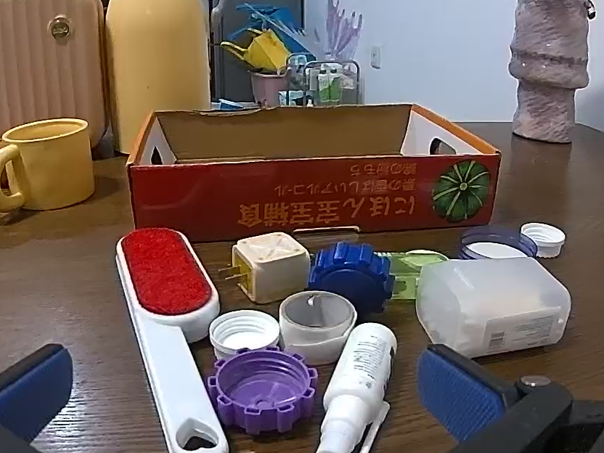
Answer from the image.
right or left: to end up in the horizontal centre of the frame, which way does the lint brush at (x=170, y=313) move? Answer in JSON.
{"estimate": "right"}
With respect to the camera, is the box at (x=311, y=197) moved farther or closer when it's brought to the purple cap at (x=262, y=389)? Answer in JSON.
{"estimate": "closer"}
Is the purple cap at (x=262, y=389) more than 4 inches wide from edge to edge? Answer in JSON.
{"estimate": false}
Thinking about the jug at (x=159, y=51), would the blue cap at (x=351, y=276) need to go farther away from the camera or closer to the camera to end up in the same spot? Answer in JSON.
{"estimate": "farther"}
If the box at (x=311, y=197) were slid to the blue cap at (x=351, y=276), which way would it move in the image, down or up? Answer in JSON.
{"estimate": "down"}
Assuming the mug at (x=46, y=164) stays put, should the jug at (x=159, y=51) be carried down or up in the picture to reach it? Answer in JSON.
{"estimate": "down"}
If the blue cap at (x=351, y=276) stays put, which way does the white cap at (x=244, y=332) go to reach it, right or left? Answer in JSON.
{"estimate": "right"}
